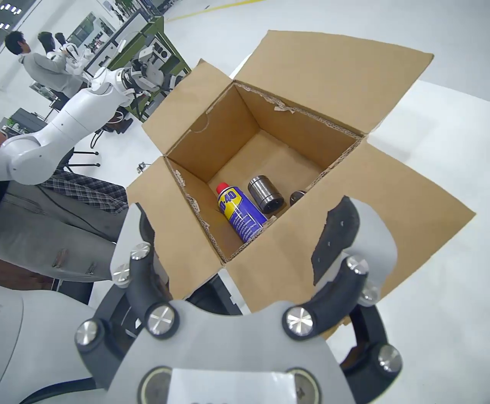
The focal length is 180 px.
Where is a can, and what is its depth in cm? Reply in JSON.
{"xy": [244, 216], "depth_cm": 35.8}
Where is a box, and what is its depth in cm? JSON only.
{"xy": [286, 121], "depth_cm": 34.8}
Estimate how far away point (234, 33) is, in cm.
221.9
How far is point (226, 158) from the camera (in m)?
0.494
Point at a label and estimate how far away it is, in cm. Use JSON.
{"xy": [191, 386], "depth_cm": 4.6}
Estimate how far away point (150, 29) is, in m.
1.215
